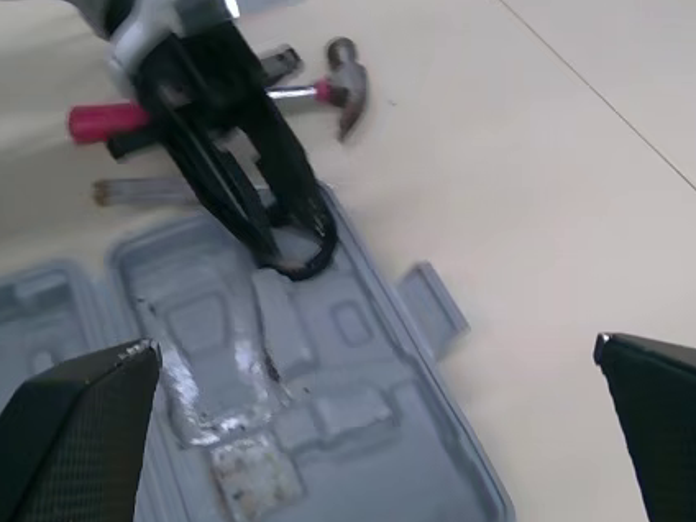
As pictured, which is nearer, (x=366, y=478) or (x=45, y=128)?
(x=366, y=478)

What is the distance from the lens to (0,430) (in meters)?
0.066

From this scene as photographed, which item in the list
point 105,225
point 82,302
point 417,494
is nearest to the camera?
point 417,494

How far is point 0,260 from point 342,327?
186 millimetres

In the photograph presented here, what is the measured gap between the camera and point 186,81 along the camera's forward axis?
289 mm

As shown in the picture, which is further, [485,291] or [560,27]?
[560,27]

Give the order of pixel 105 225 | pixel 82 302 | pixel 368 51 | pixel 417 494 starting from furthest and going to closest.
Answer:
pixel 368 51
pixel 105 225
pixel 82 302
pixel 417 494

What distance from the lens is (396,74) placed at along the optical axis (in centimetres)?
42.2

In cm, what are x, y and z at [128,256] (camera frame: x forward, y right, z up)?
(31.2, -10.7, 0.2)

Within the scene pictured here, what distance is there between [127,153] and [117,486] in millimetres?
276

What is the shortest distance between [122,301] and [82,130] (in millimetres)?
127

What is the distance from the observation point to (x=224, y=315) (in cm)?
30.3

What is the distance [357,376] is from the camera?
0.930ft

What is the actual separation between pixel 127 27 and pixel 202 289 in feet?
0.407

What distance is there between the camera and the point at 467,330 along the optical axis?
0.936 ft

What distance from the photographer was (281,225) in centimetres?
32.9

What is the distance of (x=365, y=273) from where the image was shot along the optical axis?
1.021 feet

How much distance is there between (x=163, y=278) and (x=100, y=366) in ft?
0.797

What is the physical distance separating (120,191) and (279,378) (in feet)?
0.478

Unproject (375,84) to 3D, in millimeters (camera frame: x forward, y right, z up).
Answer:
(416, 17, 111)

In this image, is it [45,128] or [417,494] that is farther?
[45,128]

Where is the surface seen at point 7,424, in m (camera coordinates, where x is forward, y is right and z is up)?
(0.067, -0.037, -0.018)

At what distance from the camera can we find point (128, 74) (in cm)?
29.4
